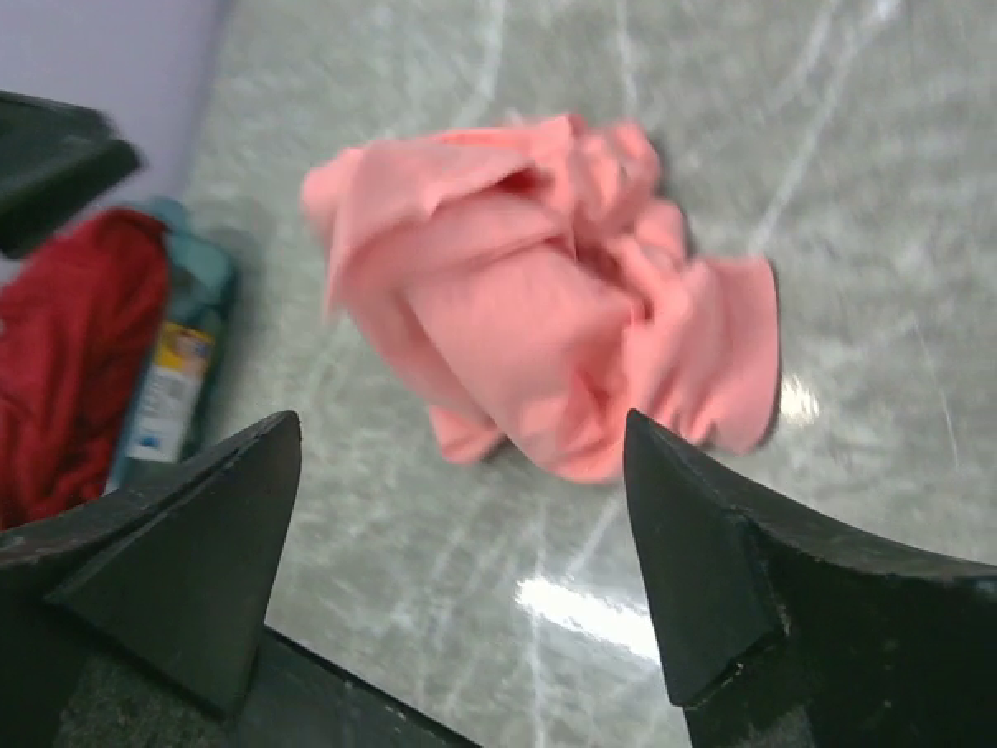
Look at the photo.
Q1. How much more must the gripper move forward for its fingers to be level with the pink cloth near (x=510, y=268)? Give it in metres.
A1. 0.163

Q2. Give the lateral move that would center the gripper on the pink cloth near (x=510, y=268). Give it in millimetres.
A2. 18 to the right

